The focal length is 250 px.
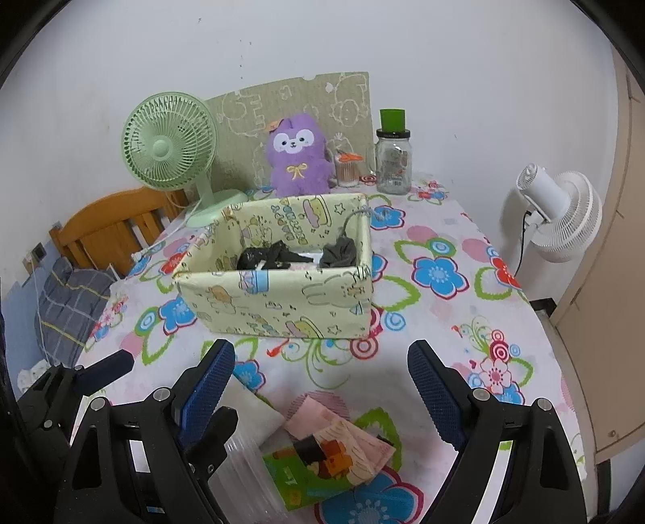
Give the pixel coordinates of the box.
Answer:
(282,298)

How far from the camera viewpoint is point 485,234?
27.39 inches

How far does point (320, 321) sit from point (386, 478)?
0.517ft

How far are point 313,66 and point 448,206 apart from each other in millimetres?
445

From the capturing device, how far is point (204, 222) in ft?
1.692

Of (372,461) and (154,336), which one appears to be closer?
(372,461)

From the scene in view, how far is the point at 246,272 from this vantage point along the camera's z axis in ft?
0.667

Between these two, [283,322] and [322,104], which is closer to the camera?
[283,322]

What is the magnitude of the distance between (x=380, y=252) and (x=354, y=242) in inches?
2.92

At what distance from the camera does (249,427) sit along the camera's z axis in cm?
17.9

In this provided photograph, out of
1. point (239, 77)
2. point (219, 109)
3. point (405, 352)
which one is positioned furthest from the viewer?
point (219, 109)

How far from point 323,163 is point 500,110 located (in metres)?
0.537

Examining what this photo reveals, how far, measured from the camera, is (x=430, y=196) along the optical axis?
48.3cm

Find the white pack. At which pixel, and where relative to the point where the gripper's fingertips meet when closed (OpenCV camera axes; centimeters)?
(252, 411), offset (-6.1, 8.4, 6.2)

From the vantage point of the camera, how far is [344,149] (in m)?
0.570

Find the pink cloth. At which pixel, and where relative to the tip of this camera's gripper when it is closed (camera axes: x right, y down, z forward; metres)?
(313, 417), offset (-0.008, 0.087, 0.063)

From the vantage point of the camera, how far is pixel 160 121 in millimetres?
320

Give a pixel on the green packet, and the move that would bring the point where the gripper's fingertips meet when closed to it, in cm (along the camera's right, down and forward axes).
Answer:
[298,476], offset (-1.7, 10.7, 0.6)

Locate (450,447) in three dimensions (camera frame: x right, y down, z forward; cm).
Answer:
(11.0, 14.7, 15.3)

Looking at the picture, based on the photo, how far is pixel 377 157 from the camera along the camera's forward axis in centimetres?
47.0

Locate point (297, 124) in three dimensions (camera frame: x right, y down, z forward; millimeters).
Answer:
(-53, -346, 492)

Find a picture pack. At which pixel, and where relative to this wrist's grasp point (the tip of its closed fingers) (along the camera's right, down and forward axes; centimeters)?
(347, 454), offset (1.8, 8.8, 1.1)
